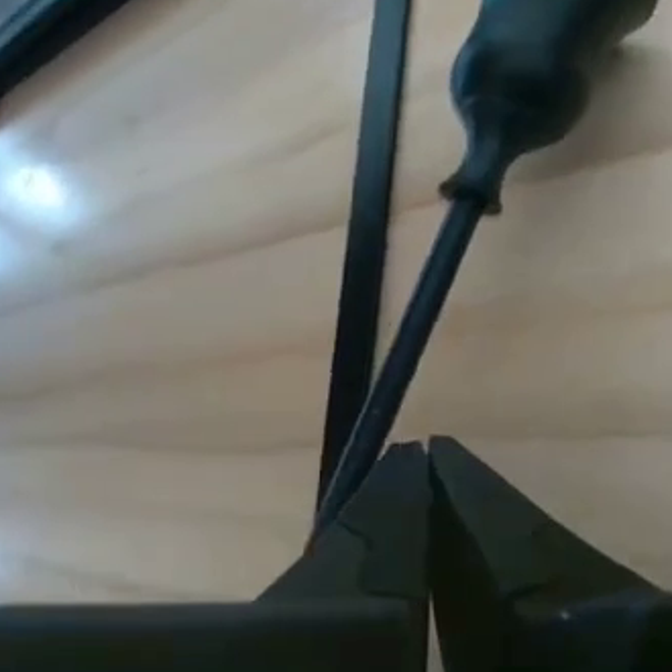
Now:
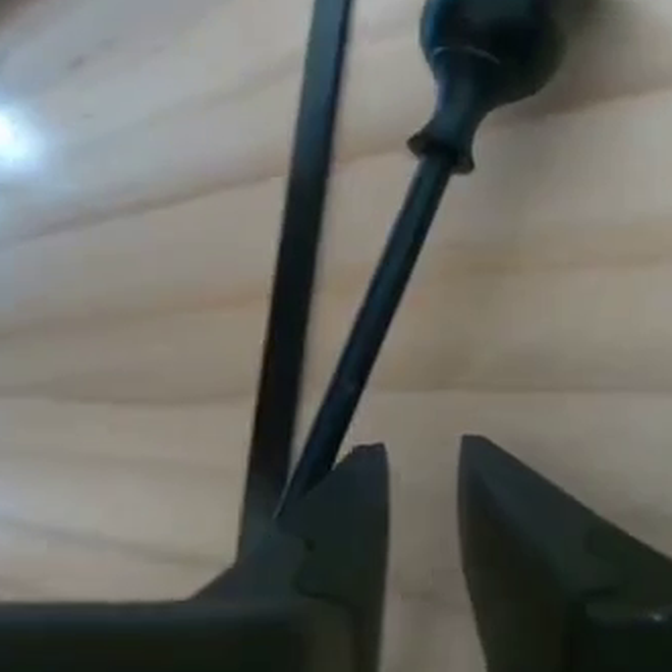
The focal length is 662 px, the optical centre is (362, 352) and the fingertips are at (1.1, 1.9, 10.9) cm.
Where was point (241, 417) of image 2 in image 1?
[305, 470]
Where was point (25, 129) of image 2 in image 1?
[81, 187]
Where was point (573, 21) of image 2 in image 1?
[598, 70]
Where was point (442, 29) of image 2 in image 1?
[474, 81]
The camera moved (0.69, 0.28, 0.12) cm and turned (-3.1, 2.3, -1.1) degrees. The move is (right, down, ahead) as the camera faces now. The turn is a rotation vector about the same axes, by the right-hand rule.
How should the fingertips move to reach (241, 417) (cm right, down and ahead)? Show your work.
Same point in image 1: (305, 470)
Lens distortion: small
With the camera's turn undone = (305, 470) rotated by (3.1, -2.3, 1.1) degrees = (277, 432)
Disparity in x = 277 - 241 = 36 px
Pixels from centre = 277 - 362 = -85 px
Depth = (focal length * move right - pixels from centre * move ahead) / disparity = (662 * 0.69 - (-85) * 0.12) / 36 = (456.78 - (-10.2)) / 36 = 466.98 / 36 = 13.0 cm
Right of the camera = (x - centre x) * depth / focal length = (241 - 362) * 13.0 / 662 = -2.4 cm
Down from the camera = (y - centre y) * depth / focal length = (417 - 352) * 13.0 / 662 = 1.3 cm
Offset = (right, down, depth) - fingertips = (-2.4, 1.3, 13.0) - (1.1, 1.9, 10.9) = (-3.5, -0.6, 2.1) cm
Would the fingertips close on that exact spot? no
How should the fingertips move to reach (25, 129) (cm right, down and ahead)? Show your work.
Same point in image 1: (81, 187)
Lens distortion: small
With the camera's turn undone = (81, 187) rotated by (3.1, -2.3, 1.1) degrees = (48, 139)
Disparity in x = 48 - 25 = 23 px
Pixels from centre = 48 - 362 = -314 px
Depth = (focal length * move right - pixels from centre * move ahead) / disparity = (662 * 0.69 - (-314) * 0.12) / 23 = (456.78 - (-37.68)) / 23 = 494.46 / 23 = 21.5 cm
Right of the camera ≈ -11.1 cm
Down from the camera ≈ -7.3 cm
Offset = (right, down, depth) - fingertips = (-11.1, -7.3, 21.5) - (1.1, 1.9, 10.9) = (-12.2, -9.2, 10.6) cm
Would the fingertips close on that exact spot? no
